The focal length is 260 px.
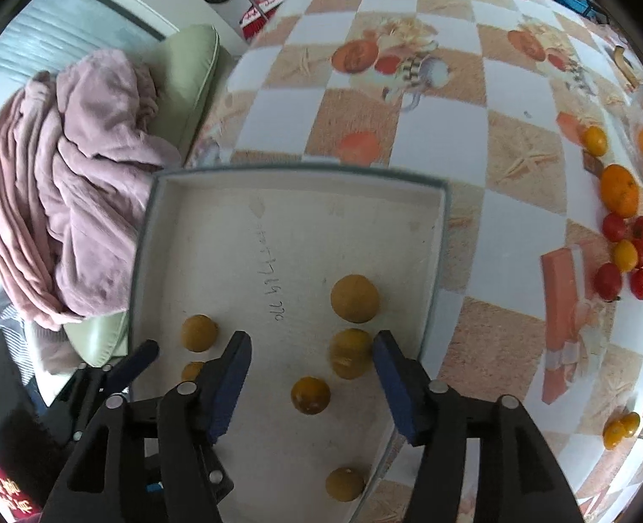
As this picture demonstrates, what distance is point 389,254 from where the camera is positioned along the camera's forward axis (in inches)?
5.67

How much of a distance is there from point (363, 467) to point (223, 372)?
0.404 feet

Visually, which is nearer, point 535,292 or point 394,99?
point 535,292

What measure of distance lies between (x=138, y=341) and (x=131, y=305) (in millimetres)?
33

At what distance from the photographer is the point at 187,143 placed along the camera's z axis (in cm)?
53.0

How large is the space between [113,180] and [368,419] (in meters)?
0.509

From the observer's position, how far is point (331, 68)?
180mm

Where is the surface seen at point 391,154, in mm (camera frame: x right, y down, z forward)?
(45, -69, 155)

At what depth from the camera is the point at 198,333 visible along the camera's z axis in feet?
0.511

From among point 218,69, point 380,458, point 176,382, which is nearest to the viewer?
point 380,458

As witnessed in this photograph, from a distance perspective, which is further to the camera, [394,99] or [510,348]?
[394,99]

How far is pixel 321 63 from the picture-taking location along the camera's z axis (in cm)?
18.4

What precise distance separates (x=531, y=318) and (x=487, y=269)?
42mm

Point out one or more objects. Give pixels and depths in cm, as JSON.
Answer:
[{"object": "blurred brown fruit", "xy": [351, 353], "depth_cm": 12.4}, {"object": "tray", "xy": [216, 244], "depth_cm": 18.2}]

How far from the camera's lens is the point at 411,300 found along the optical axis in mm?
138

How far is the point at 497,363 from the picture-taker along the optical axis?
11.7 cm

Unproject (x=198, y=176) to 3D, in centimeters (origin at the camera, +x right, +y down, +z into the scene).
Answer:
(-8.8, -6.2, 16.7)

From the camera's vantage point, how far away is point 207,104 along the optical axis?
540 mm
